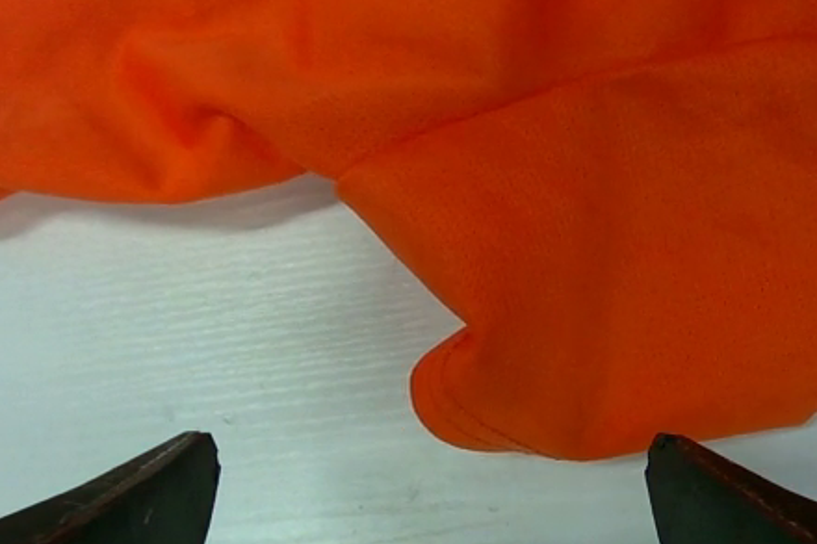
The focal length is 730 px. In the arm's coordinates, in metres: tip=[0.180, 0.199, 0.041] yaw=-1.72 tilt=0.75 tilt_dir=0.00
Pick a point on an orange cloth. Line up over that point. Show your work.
Orange cloth: pixel (687, 149)
Going straight down, the gripper lands at: (435, 440)
Gap right in the picture ≈ 0.053 m
Gap up in the picture ≈ 0.063 m
Picture right, in the arm's axes = (cos(yaw), sin(yaw)) = (cos(-1.72), sin(-1.72)) = (-0.149, -0.989)
Picture up, in the arm's axes = (-sin(yaw), cos(yaw)) = (0.989, -0.149)
Move = gap right * picture right + gap up * picture up = 0.053 * (-0.149, -0.989) + 0.063 * (0.989, -0.149) = (0.054, -0.062) m
Goal = tip + move = (0.180, 0.199) + (0.054, -0.062) = (0.234, 0.137) m
Length of the move = sqrt(0.054^2 + (-0.062)^2) = 0.082 m
Already lined up (within 0.02 m)? 0.082 >= 0.02, so no
